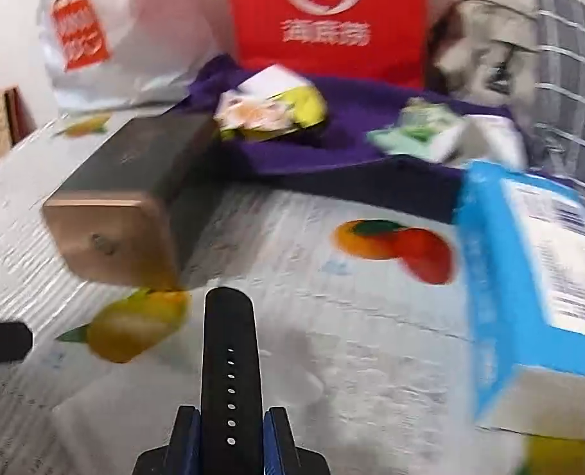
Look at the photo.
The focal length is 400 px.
how much further is pixel (246, 58) than pixel (422, 162) from the cam
In mm, please. A rough figure will do. Spell it out.
Two hundred twelve millimetres.
How far is pixel (300, 121) from me, looking through this camera (mm)? A rough figure will do. Spell it out.
Three hundred thirty-two millimetres.
Looking at this photo, what's the depth of pixel (372, 185) (mm)? A rough figure will do. Spell it out.
Two hundred eighty-one millimetres.
Which one is less deep in the scene, pixel (527, 289) or pixel (290, 22)?
Pixel (527, 289).
